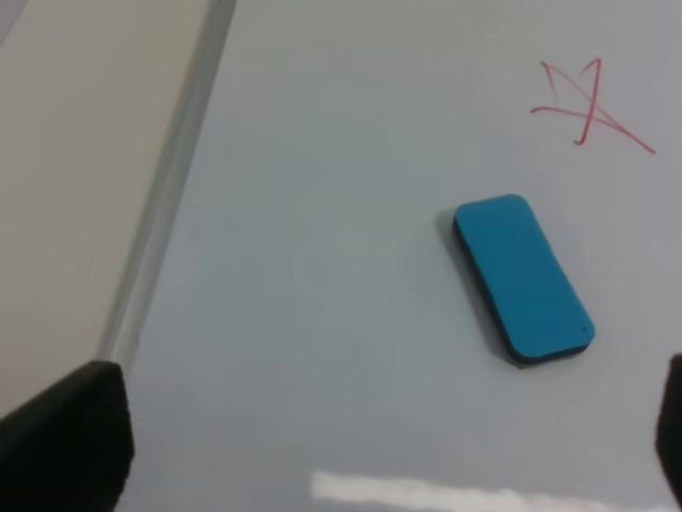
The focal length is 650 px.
The true width of the teal-blue eraser is 0.041 m.
